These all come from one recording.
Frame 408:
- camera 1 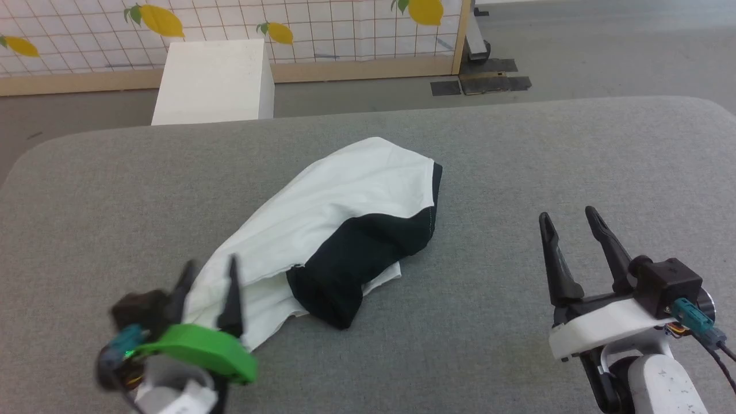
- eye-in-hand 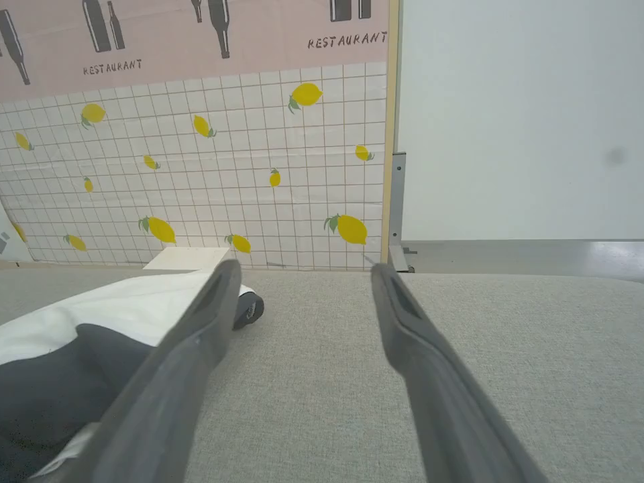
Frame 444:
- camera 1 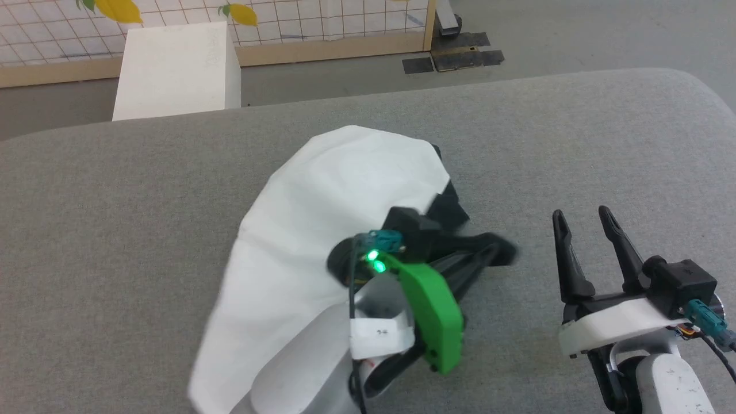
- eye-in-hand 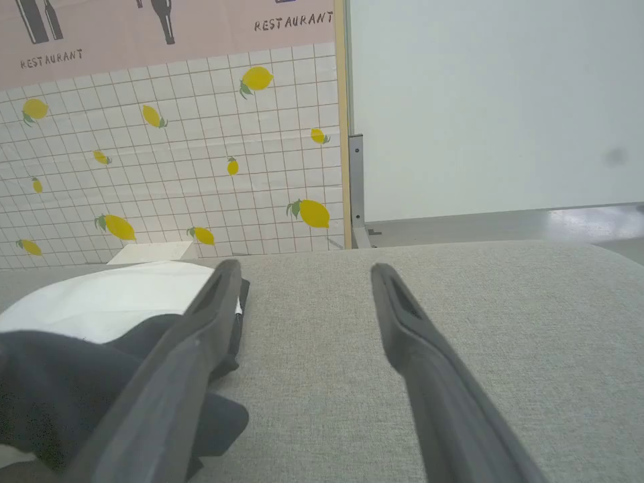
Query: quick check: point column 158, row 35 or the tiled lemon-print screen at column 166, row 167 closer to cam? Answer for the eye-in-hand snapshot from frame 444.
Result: point column 158, row 35
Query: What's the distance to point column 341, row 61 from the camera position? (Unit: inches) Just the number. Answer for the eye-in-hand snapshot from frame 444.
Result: 27.2
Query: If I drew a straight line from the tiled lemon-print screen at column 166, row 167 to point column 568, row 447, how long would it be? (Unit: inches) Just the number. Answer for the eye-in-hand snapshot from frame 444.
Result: 34.0
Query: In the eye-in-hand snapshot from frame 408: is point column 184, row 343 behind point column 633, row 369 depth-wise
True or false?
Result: false
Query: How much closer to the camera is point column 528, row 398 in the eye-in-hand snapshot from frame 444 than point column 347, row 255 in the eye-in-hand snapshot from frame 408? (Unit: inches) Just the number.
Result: 26.0
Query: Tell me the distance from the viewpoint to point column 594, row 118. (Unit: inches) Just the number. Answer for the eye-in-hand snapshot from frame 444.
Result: 36.0
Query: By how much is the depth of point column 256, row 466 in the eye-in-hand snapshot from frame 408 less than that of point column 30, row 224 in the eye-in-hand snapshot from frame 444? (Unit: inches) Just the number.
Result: 26.4
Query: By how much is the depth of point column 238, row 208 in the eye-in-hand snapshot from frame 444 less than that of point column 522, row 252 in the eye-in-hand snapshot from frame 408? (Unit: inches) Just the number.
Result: 6.9
